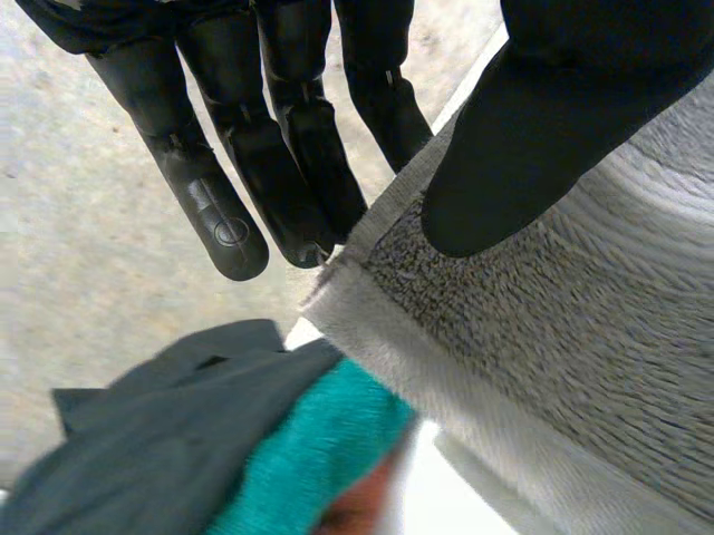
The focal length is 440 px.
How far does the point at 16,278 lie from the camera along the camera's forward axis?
505 millimetres

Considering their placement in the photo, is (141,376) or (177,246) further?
(177,246)

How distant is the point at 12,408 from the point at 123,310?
0.560ft

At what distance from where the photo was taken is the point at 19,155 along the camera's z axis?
0.489m

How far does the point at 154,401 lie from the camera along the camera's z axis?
9.39 inches

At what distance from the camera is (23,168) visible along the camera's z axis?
492 millimetres

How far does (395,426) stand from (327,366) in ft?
0.173

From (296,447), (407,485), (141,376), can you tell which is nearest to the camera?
(296,447)

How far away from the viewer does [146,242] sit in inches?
21.21

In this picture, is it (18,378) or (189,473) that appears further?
(18,378)

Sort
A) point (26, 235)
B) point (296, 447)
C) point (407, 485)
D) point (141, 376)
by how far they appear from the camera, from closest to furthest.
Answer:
point (296, 447), point (407, 485), point (141, 376), point (26, 235)

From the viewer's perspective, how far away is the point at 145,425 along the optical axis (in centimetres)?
22.4

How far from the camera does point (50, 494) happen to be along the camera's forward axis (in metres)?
0.202

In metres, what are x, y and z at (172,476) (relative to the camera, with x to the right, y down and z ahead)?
(-0.082, 0.091, 0.193)

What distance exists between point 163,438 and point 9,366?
0.436 m

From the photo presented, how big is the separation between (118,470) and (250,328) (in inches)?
8.53

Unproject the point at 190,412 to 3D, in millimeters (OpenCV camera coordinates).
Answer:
(-88, 74, 228)

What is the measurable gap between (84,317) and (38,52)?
30.3 cm

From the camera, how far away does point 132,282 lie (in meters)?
0.540

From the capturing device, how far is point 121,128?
515 mm

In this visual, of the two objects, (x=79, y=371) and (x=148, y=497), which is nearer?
(x=148, y=497)

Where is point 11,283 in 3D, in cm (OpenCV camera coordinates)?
(-40.2, 1.4, 50.4)

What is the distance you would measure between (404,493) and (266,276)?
0.405 m
